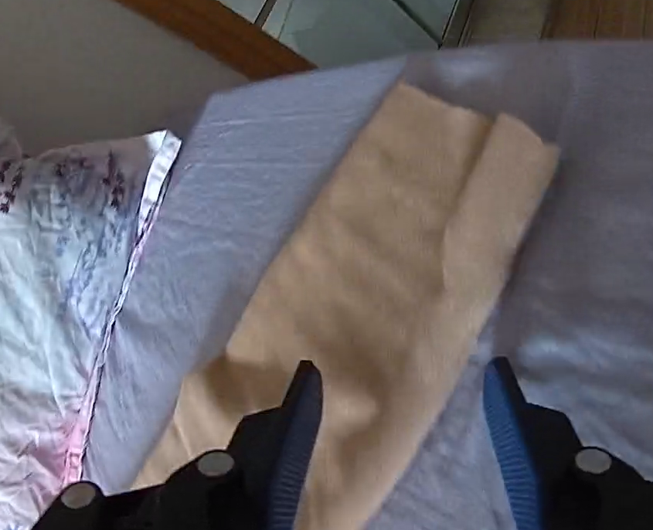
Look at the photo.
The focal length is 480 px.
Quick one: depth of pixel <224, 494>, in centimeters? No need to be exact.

~8 cm

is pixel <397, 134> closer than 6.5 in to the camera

nope

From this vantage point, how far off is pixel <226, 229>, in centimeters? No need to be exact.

~32 cm

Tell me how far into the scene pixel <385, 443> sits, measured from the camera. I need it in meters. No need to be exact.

~0.17 m

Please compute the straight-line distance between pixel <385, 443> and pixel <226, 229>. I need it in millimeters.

~196 mm

